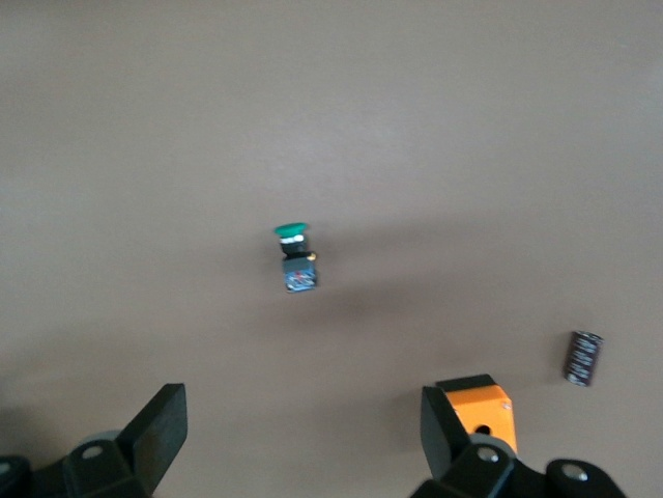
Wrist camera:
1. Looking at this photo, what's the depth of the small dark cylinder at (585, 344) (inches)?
approximately 19.1 inches
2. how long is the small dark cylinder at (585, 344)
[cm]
approximately 6.5 centimeters
